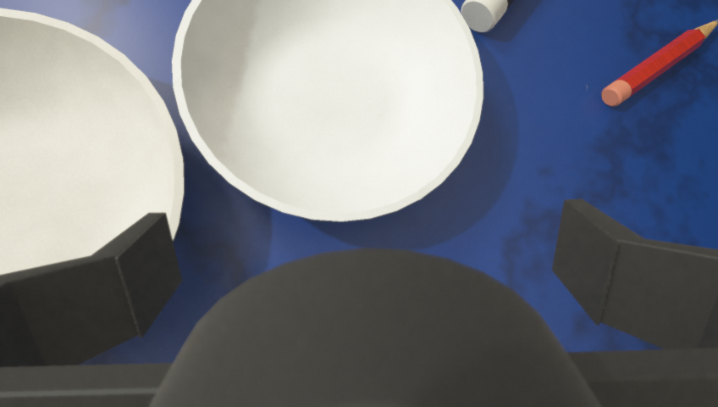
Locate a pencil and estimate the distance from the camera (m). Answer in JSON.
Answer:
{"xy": [655, 64], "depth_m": 0.208}

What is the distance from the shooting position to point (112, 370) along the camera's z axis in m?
0.064

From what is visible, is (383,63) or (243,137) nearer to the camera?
(243,137)

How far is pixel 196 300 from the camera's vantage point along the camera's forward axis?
0.162 meters

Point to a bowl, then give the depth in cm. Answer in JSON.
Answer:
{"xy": [77, 143], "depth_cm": 16.4}

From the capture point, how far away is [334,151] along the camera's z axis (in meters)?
0.179

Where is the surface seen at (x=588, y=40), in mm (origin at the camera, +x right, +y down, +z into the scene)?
(123, -87, 217)

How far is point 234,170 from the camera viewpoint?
149mm

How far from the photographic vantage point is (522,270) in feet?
0.607

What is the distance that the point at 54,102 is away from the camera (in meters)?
0.162

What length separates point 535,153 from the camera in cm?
19.8

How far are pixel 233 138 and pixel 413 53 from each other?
0.090 meters

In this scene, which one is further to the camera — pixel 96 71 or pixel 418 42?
pixel 418 42

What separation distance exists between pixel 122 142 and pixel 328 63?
9.3 centimetres

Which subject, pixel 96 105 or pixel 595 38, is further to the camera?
pixel 595 38

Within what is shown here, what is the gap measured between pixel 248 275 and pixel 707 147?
0.790ft

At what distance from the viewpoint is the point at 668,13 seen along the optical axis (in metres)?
0.230

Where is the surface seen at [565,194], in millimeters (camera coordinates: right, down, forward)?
(99, -4, 196)

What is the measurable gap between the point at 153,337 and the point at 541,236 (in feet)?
0.562
